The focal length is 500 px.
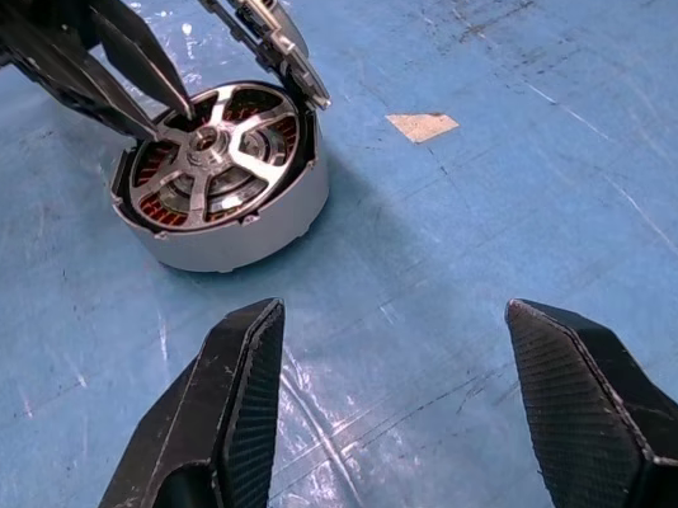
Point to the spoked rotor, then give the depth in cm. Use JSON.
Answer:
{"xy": [213, 154], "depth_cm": 20.3}

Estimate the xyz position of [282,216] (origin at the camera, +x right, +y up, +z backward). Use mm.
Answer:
(-21, 14, -191)

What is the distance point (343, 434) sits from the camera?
160 millimetres

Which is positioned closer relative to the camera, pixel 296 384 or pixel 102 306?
pixel 296 384

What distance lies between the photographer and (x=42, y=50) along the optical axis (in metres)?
0.176

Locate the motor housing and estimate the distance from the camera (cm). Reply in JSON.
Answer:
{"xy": [232, 236], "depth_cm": 18.6}

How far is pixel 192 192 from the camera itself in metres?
0.196

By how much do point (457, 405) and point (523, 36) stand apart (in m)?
0.216

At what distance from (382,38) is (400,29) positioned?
1.4 centimetres

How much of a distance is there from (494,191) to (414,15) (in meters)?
0.156

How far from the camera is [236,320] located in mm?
86

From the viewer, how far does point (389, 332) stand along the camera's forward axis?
18.0cm

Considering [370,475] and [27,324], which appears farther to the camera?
[27,324]

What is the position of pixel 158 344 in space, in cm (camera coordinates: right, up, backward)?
(-7.0, -3.5, -19.3)

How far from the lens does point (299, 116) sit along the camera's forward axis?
0.662 ft

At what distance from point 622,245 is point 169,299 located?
0.587ft

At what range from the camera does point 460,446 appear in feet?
0.499

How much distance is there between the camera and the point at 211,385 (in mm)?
69

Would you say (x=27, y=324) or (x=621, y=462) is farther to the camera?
(x=27, y=324)
